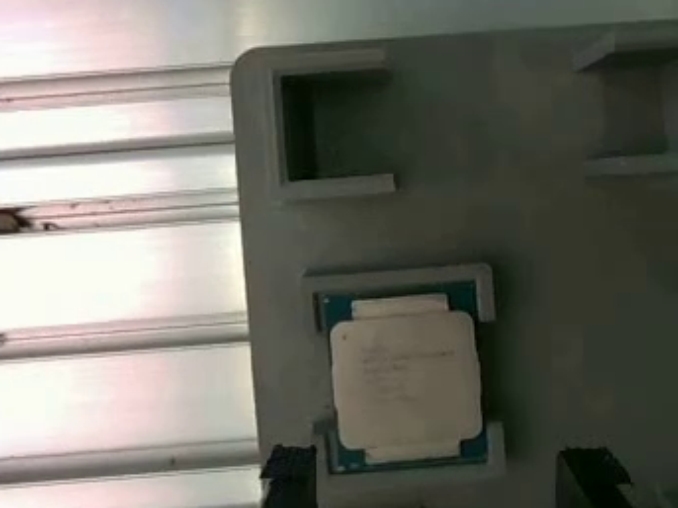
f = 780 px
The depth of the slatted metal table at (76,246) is 255 millimetres.
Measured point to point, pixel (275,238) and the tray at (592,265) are 100 millimetres apart.
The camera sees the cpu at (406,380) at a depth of 234 millimetres.
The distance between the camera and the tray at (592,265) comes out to 243 millimetres.
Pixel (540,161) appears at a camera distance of 239 millimetres.
